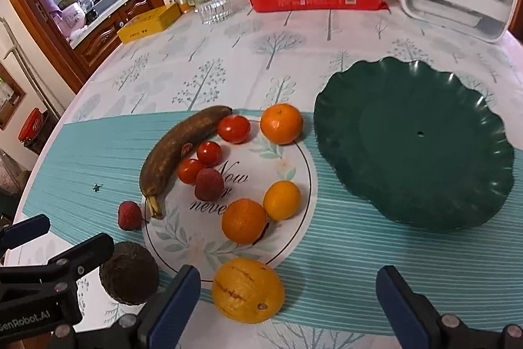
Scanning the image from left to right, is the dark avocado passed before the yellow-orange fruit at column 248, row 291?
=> yes
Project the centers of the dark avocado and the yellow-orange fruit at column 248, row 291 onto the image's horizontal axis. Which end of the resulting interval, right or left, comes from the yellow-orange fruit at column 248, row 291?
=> right
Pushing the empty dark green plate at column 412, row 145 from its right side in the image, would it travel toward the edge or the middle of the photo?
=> the middle
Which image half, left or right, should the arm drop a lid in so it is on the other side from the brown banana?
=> right
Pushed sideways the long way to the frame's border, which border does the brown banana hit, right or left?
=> right
